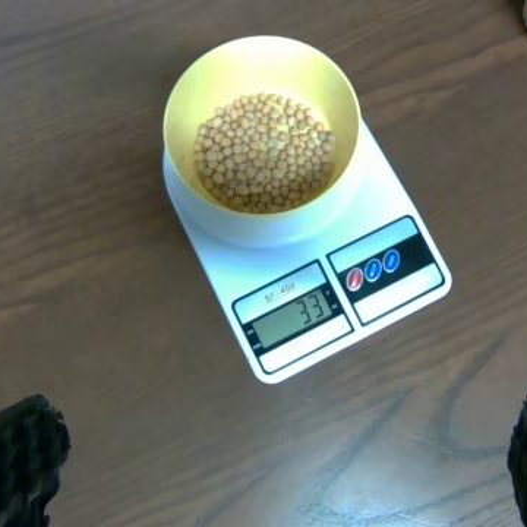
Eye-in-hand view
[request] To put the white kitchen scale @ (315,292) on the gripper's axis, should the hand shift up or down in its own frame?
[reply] down
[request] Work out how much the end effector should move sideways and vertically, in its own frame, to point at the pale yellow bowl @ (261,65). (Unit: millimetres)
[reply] left 20 / up 52
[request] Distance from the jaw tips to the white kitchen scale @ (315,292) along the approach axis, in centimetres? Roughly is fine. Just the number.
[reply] 21
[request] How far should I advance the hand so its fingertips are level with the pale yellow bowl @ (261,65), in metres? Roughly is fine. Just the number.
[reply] 0.27
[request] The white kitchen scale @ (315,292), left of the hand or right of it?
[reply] right
